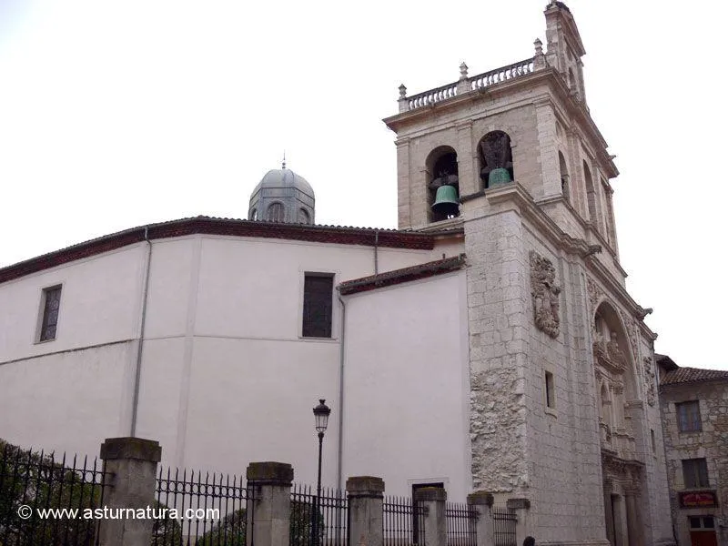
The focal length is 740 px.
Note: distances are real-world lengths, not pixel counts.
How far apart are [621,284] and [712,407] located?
7958mm

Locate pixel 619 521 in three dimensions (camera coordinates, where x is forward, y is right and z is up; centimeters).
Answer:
(2069, 710, -692)

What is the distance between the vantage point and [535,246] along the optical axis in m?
17.8

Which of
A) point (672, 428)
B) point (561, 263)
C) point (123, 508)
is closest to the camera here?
point (123, 508)

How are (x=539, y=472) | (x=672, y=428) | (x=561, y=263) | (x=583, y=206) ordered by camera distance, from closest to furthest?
(x=539, y=472) < (x=561, y=263) < (x=583, y=206) < (x=672, y=428)

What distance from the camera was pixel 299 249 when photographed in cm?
1948

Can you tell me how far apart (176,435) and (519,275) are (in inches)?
339

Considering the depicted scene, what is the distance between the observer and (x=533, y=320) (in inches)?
655

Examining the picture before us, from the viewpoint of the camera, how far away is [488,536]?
1305 cm

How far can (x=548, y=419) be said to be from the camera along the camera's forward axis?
53.7ft

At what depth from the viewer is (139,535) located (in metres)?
7.34

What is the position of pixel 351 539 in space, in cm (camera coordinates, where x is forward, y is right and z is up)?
(1016, -17, -364)

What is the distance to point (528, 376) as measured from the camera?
15555 millimetres

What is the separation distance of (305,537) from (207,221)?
10.6m

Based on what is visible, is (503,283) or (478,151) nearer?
(503,283)

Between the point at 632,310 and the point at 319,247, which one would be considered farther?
the point at 632,310

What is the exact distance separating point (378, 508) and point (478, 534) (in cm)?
351

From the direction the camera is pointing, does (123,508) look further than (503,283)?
No

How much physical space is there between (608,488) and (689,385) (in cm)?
1199

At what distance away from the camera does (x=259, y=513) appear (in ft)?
28.7

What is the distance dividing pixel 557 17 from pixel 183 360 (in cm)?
1774

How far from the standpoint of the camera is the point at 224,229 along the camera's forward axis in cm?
1917

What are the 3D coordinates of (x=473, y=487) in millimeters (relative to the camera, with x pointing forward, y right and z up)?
(15086, 2225, -4348)
